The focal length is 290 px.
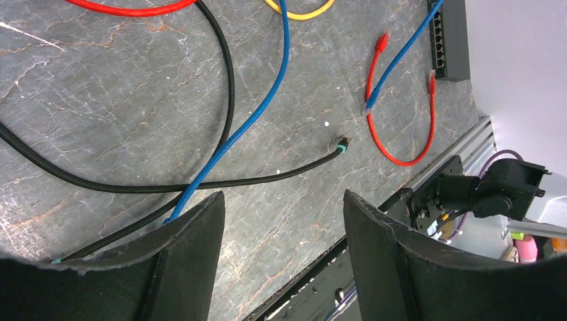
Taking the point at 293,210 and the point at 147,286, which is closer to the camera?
the point at 147,286

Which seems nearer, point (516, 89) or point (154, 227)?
point (154, 227)

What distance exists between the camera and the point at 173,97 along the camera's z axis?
0.27 metres

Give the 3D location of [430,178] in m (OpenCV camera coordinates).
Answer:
(0.256, 0.030, 0.520)

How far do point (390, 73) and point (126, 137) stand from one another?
1.289 ft

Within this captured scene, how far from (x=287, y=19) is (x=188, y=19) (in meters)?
0.11

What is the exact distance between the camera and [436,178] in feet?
1.72

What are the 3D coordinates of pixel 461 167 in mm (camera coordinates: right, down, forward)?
(355, 12, 590)

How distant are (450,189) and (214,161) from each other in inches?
16.87

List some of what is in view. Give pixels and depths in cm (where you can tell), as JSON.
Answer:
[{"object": "black cable", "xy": [221, 184]}, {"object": "table", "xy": [101, 100], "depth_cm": 23.2}]

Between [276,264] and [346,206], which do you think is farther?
[276,264]

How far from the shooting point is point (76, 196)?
0.22 meters

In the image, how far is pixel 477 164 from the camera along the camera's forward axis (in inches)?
25.79

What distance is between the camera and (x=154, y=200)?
25.5 cm

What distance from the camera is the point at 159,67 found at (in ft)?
0.85

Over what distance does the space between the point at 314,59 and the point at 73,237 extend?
0.31 m

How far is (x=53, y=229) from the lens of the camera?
0.699 feet

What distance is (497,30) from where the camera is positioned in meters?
0.60
